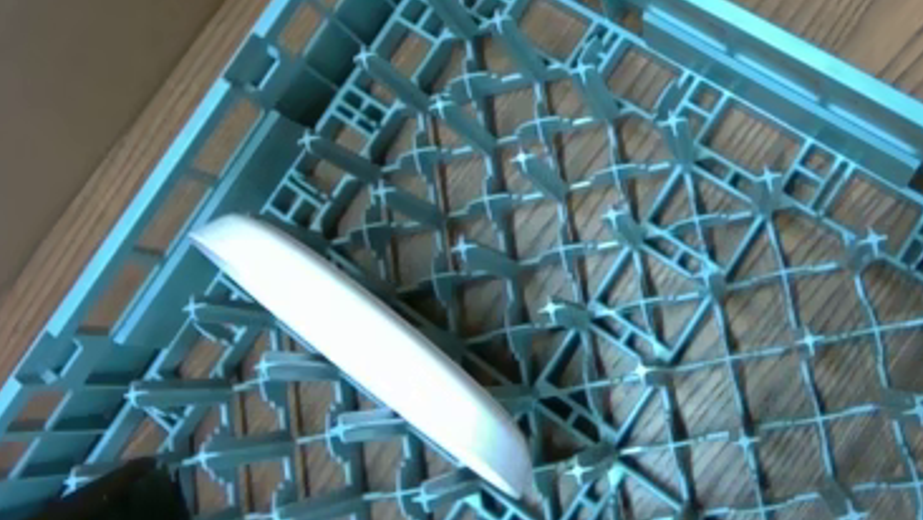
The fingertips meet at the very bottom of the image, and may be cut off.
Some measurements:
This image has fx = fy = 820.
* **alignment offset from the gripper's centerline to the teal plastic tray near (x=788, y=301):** right by 0.117 m; down by 0.157 m
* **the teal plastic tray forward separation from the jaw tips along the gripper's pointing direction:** 0.307 m
